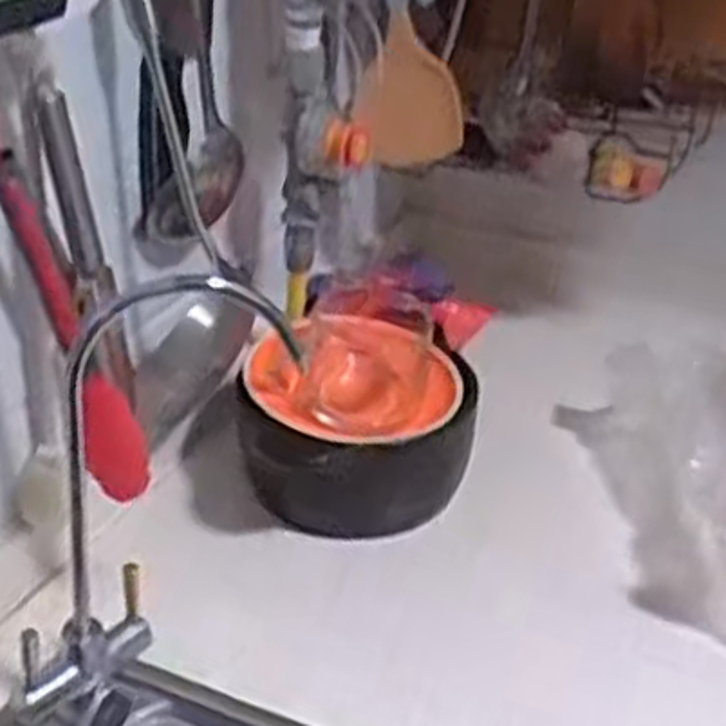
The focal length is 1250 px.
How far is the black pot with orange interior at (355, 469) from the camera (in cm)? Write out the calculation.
Edges: (238, 433), (476, 433)
Physical size ≈ 17.6 cm
Size in pixels = 476 - 238 = 238 px
Distance from the camera = focal length × physical size / size in pixels = 1250 × 17.6 / 238 = 92.4 cm
